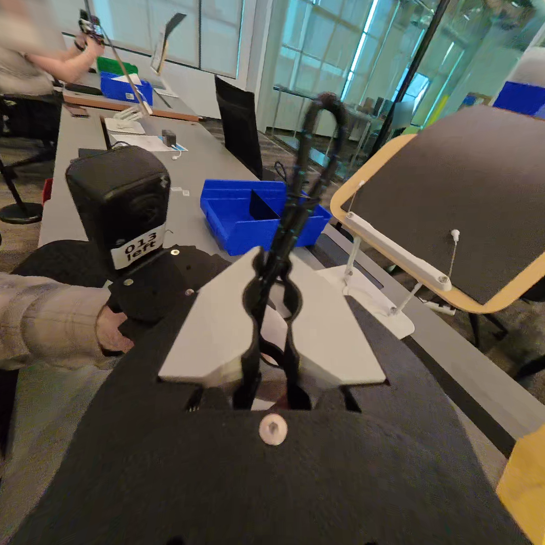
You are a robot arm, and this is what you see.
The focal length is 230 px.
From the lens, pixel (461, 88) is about 421 centimetres away.
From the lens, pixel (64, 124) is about 107 centimetres away.
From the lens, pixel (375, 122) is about 381 centimetres away.
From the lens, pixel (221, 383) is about 7 centimetres away.
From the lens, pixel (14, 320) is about 21 centimetres away.
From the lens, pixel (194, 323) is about 8 centimetres away.
